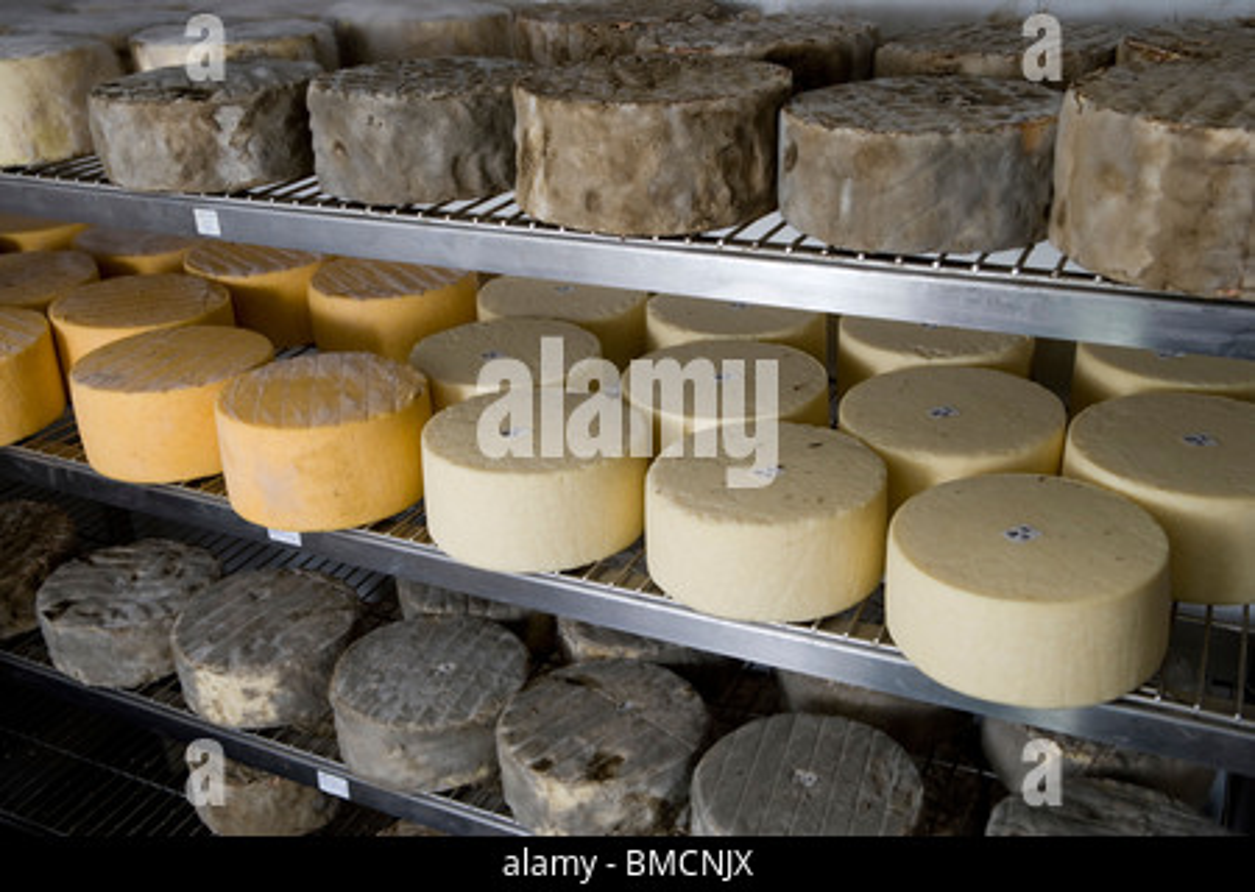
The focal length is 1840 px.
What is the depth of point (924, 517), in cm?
142.5
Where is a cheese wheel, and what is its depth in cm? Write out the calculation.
Position in the image: (1027, 589)
Edges: (888, 564), (1169, 614)
Apparent size = sqrt((1169 - 888)**2 + (614 - 564)**2) = 285 px
True size ~ 21.0 cm
Distance from the camera = focal length * true size / apparent size = 1840 * 21.0 / 285 = 135.6 cm
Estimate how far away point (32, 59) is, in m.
1.667
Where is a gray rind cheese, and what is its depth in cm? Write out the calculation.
Position in the image: (918, 163)
Edges: (782, 168), (1052, 160)
Apparent size = sqrt((1052 - 782)**2 + (168 - 160)**2) = 270 px
True size ~ 19.0 cm
Distance from the camera = focal length * true size / apparent size = 1840 * 19.0 / 270 = 129.5 cm
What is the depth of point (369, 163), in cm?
150.7
